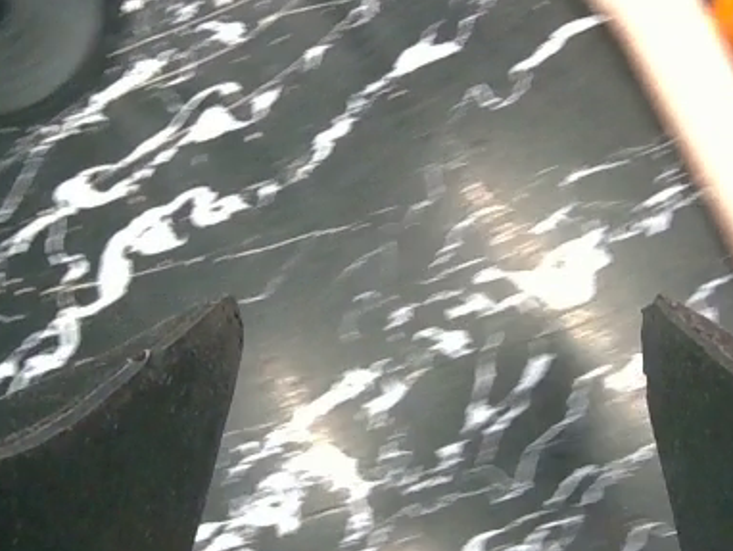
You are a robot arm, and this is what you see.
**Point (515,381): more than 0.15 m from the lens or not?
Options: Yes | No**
Yes

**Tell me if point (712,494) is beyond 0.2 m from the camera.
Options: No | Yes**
No

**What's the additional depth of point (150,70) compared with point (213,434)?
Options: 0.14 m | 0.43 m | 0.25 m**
0.25 m

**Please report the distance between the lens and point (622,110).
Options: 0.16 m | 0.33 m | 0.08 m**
0.33 m

